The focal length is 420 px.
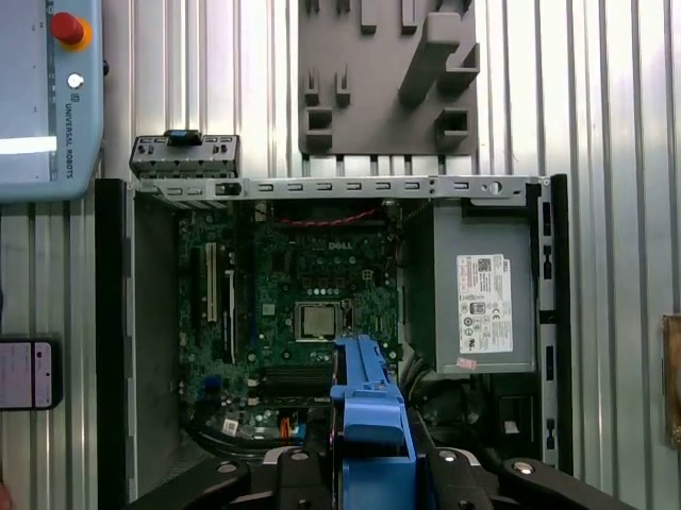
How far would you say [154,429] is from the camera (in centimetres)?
37.6

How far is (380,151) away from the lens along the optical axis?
485mm

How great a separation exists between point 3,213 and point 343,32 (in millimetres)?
444

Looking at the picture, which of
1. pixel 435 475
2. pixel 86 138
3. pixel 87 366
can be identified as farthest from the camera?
pixel 87 366

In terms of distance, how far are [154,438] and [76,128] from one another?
1.077 feet

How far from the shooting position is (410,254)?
0.442 metres

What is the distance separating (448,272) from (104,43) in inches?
18.68

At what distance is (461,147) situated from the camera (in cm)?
49.0

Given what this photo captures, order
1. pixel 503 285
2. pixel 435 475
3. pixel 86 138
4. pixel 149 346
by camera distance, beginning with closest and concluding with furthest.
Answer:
pixel 435 475, pixel 503 285, pixel 149 346, pixel 86 138

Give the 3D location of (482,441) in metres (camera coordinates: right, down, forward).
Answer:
(0.155, 0.198, 0.457)

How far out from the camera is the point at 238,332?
40.3 centimetres

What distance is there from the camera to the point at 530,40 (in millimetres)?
500

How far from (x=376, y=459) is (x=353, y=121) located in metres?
0.423

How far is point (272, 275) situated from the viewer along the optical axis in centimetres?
46.9

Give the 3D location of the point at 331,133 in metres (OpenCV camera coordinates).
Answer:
(-0.010, -0.135, 0.446)

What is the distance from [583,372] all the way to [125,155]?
59.6cm

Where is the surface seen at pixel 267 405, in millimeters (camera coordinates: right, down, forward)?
(-78, 156, 450)

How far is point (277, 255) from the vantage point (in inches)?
18.46

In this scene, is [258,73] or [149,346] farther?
[258,73]

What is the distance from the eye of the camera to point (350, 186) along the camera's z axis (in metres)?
0.316

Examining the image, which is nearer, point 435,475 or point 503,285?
point 435,475

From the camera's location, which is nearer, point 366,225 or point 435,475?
point 435,475
